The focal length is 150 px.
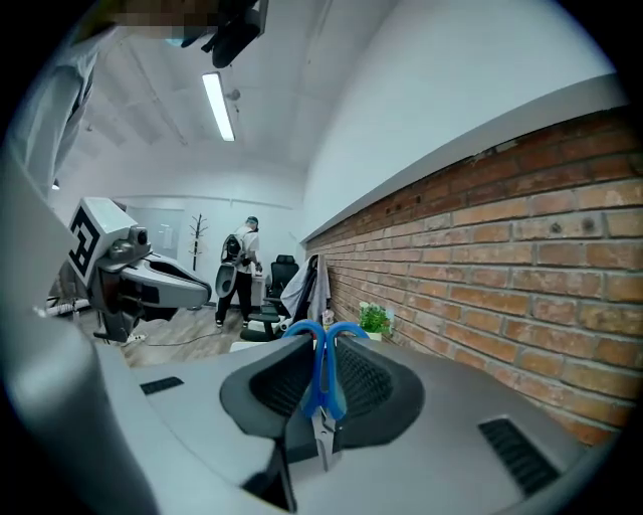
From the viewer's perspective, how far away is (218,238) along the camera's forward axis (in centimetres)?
259.7

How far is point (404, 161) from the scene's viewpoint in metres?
0.450

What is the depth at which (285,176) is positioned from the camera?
299.2 cm

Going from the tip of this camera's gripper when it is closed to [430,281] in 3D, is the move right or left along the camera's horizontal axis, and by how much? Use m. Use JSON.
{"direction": "right", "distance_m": 0.395}

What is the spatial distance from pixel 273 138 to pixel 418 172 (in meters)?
3.003

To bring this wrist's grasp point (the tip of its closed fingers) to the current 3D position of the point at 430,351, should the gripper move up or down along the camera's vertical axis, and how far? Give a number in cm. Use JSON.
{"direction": "down", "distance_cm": 27.3}

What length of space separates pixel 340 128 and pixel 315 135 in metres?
1.385

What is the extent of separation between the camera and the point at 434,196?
0.477 metres

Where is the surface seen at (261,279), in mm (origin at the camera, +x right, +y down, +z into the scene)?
(-1098, 371, 2583)

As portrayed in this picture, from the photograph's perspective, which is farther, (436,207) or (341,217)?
(341,217)

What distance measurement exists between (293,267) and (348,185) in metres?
2.211

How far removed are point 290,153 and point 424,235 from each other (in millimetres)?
3259

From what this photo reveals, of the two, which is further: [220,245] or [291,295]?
[220,245]

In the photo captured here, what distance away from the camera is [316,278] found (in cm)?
126.8

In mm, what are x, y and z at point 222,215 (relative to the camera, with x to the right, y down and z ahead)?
(-1993, -848, 2620)

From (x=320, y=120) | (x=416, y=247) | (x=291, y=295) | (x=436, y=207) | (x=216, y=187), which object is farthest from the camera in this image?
(x=216, y=187)

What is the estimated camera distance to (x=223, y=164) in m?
2.574

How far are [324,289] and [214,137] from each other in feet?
12.438

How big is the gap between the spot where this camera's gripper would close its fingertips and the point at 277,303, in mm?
1737

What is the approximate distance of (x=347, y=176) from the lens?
95.4 centimetres

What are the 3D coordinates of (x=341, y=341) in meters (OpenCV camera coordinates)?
(0.013, 0.059, 0.099)

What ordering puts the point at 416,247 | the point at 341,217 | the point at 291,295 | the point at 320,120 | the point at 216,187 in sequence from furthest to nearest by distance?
the point at 216,187 → the point at 320,120 → the point at 291,295 → the point at 341,217 → the point at 416,247

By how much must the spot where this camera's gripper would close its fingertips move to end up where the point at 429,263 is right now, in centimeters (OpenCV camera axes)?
(39.9, -3.6, 38.2)

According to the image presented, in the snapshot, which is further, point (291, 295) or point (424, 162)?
point (291, 295)

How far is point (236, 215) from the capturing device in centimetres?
270.4

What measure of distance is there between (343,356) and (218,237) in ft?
10.733

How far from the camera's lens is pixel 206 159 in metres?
2.441
